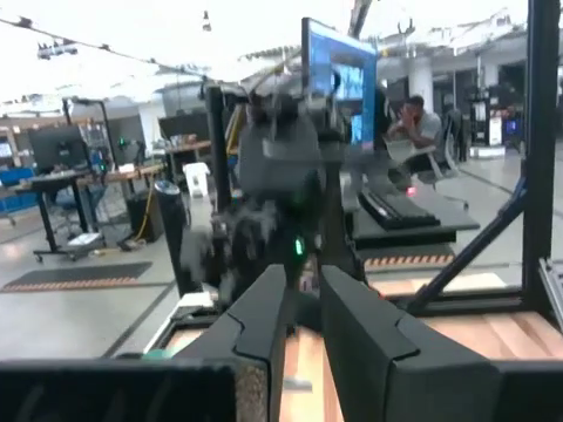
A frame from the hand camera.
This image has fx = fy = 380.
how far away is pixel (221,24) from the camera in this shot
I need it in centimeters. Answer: Approximately 501.8 centimeters.
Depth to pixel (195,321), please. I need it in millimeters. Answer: Approximately 813 millimeters.
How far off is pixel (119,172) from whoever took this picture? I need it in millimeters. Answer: Approximately 4631 millimeters.
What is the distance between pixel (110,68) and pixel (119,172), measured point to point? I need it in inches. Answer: Approximately 67.1 inches.
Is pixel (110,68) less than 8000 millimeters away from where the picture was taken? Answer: Yes.
